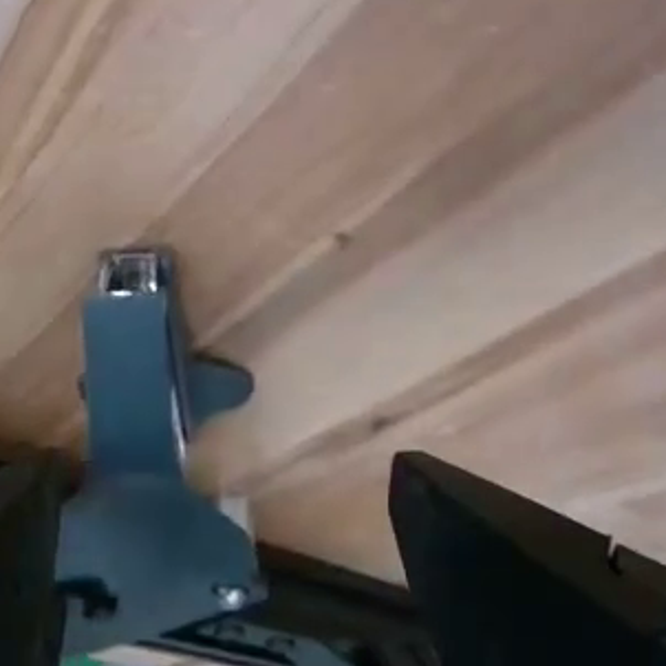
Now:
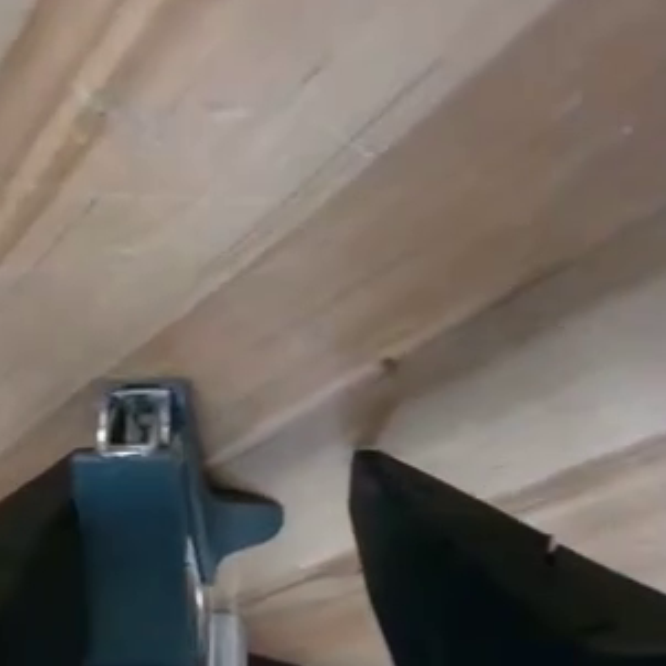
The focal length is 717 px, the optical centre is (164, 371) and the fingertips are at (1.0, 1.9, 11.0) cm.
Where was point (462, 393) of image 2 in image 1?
[409, 261]
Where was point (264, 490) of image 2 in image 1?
[240, 362]
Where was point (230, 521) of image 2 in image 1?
[207, 381]
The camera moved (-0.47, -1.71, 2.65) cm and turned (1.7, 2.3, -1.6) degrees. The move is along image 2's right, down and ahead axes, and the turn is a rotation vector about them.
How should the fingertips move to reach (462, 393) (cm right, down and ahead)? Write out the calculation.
Match in image 1: (409, 261)
Lens distortion: small
Corrected for the turn = (409, 261) rotated by (-1.7, -2.3, 1.6) degrees = (379, 290)
Shift in y = 290 - 393 = -103 px
Pixels from centre = 290 - 371 = -81 px
Depth = (focal length * move down - pixels from centre * move ahead) / shift = (717 * (-1.71) - (-81) * 2.65) / (-103) = (-1226.07 - (-214.65)) / (-103) = -1011.42 / (-103) = 9.8 cm
Right of the camera = (x - centre x) * depth / focal length = (462 - 164) * 9.8 / 717 = 4.1 cm
Down from the camera = (y - centre y) * depth / focal length = (393 - 371) * 9.8 / 717 = 0.3 cm
Offset = (right, down, depth) - fingertips = (4.1, 0.3, 9.8) - (1.0, 1.9, 11.0) = (3.1, -1.6, -1.2) cm
Between the fingers? no
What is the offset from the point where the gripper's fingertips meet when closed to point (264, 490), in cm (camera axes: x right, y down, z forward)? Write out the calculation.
Match in image 1: (240, 362)
Lens distortion: small
Corrected for the turn = (240, 362) rotated by (-1.7, -2.3, 1.6) degrees = (211, 385)
Shift in y = 385 - 490 = -105 px
Pixels from centre = 385 - 371 = 14 px
Depth = (focal length * move down - pixels from centre * move ahead) / shift = (717 * (-1.71) - 14 * 2.65) / (-105) = (-1226.07 - 37.1) / (-105) = -1263.17 / (-105) = 12.0 cm
Right of the camera = (x - centre x) * depth / focal length = (264 - 164) * 12.0 / 717 = 1.7 cm
Down from the camera = (y - centre y) * depth / focal length = (490 - 371) * 12.0 / 717 = 2.0 cm
Offset = (right, down, depth) - fingertips = (1.7, 2.0, 12.0) - (1.0, 1.9, 11.0) = (0.7, 0.1, 1.0) cm
Between the fingers? maybe
